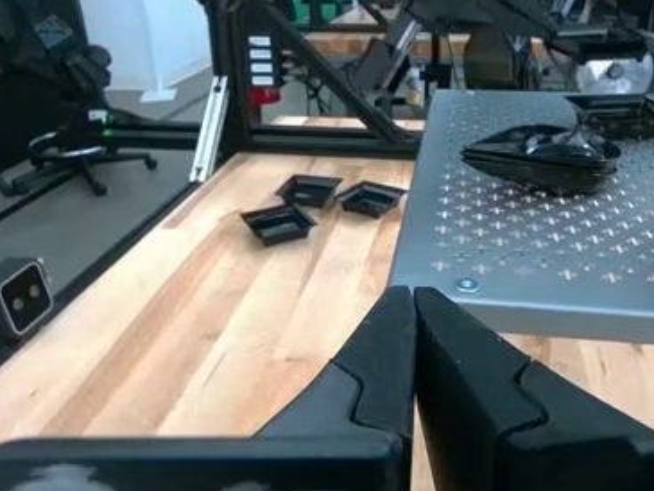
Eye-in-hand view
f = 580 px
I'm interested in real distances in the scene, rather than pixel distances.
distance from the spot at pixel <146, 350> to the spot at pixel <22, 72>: 275.5 cm
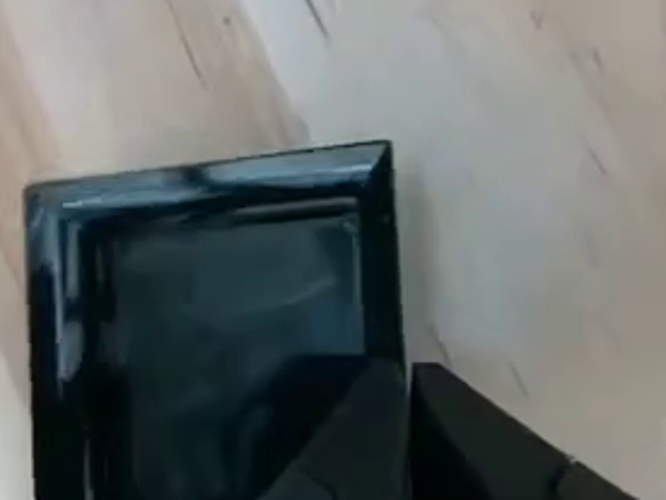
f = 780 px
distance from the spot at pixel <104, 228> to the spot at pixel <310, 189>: 3.8 cm
